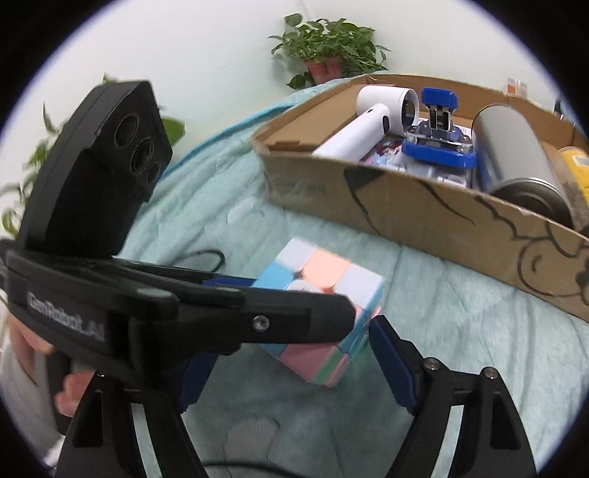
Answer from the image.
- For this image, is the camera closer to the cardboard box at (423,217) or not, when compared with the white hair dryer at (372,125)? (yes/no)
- yes
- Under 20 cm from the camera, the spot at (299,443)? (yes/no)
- yes
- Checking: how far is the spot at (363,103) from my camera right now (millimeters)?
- approx. 197 mm
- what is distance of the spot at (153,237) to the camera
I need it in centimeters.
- approx. 29.6 cm
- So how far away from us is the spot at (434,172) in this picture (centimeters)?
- approx. 13.3 cm
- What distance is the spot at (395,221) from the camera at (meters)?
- approx. 0.150 m
